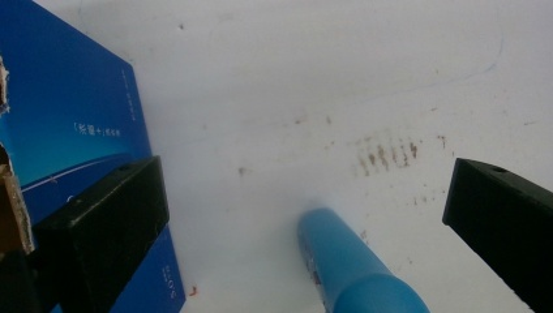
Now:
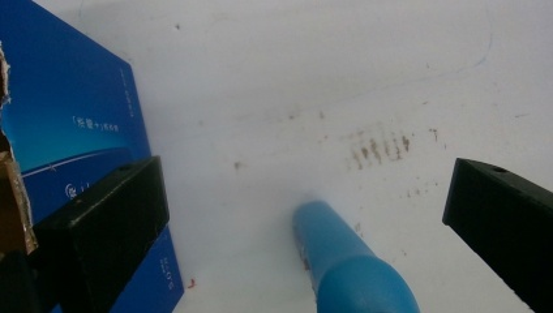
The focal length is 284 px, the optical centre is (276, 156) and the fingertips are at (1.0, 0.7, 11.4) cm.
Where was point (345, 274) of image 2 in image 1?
[363, 295]
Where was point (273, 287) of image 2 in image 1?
[277, 295]
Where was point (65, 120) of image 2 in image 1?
[66, 127]
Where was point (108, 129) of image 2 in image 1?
[110, 135]
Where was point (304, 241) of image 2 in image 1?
[313, 253]
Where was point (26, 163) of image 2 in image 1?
[26, 176]
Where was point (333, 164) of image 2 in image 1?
[339, 171]
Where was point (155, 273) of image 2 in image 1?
[157, 282]
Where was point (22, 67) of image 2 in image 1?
[21, 71]
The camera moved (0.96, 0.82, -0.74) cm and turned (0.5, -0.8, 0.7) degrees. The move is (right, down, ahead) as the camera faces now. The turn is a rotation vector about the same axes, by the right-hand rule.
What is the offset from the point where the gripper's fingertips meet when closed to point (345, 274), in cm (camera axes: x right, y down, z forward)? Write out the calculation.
Match in image 1: (363, 295)
Lens distortion: small
Corrected for the turn = (363, 295) rotated by (-0.5, 0.8, -0.7) degrees = (369, 298)
Parallax in x = 369 - 345 = 24 px
Pixels from centre = 369 - 276 = 93 px
Depth = (focal length * move right - pixels from centre * move ahead) / parallax = (284 * 0.96 - 93 * (-0.74)) / 24 = (272.64 - (-68.82)) / 24 = 341.46 / 24 = 14.2 cm
Right of the camera = (x - centre x) * depth / focal length = (345 - 276) * 14.2 / 284 = 3.4 cm
Down from the camera = (y - centre y) * depth / focal length = (274 - 156) * 14.2 / 284 = 5.9 cm
From the fingertips = (right, down, depth) - fingertips = (3.4, 5.9, 14.2) - (1.0, 0.7, 11.4) = (2.4, 5.2, 2.8) cm
Between the fingers? no
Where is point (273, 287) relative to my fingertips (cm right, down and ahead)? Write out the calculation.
Match in image 1: (277, 295)
Lens distortion: small
Corrected for the turn = (277, 295) rotated by (-0.5, 0.8, -0.7) degrees = (283, 298)
Parallax in y = 298 - 287 = 11 px
Pixels from centre = 298 - 156 = 142 px
Depth = (focal length * move down - pixels from centre * move ahead) / parallax = (284 * 0.82 - 142 * (-0.74)) / 11 = (232.88 - (-105.08)) / 11 = 337.96 / 11 = 30.7 cm
Right of the camera = (x - centre x) * depth / focal length = (273 - 276) * 30.7 / 284 = -0.3 cm
Down from the camera = (y - centre y) * depth / focal length = (287 - 156) * 30.7 / 284 = 14.2 cm
From the fingertips = (right, down, depth) - fingertips = (-0.3, 14.2, 30.7) - (1.0, 0.7, 11.4) = (-1.3, 13.5, 19.3) cm
Between the fingers? no
